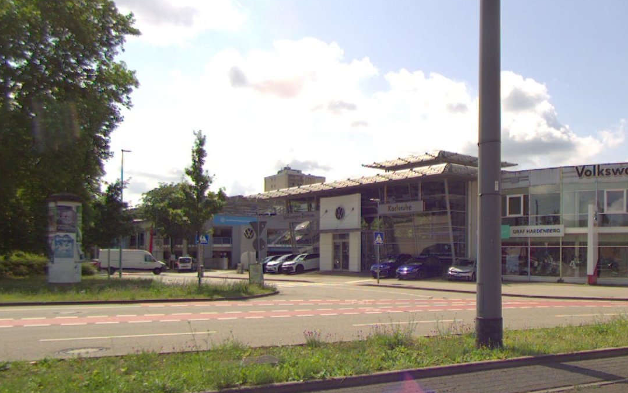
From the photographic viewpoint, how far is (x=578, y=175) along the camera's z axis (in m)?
35.7

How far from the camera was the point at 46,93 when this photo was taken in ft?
105

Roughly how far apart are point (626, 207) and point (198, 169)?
84.1ft

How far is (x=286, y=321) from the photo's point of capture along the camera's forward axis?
12619 mm

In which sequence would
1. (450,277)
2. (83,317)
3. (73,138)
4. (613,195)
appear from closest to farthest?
(83,317) → (73,138) → (450,277) → (613,195)

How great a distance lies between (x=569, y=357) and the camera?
772 centimetres

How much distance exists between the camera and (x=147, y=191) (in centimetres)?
7687

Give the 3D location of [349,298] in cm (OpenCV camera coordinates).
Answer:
(127, 347, 2001)

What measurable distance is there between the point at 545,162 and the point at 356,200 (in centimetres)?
1544

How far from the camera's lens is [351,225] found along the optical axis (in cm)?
4482

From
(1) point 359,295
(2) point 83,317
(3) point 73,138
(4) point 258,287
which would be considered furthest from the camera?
(3) point 73,138

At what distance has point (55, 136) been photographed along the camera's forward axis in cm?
3104

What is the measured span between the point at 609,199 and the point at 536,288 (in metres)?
16.5

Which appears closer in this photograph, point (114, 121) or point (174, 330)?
point (174, 330)

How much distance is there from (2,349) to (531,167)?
34.9 m

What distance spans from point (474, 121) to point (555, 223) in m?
30.8

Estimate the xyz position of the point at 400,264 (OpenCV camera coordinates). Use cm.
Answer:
(587, 445, 3823)

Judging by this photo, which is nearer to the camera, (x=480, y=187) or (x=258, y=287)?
(x=480, y=187)

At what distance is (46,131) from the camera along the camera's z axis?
33.5 meters

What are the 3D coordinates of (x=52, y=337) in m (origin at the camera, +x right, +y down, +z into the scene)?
(-4.52, 2.38, 10.36)

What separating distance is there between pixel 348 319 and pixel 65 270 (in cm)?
1908

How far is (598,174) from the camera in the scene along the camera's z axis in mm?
34916

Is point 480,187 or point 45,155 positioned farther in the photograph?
point 45,155
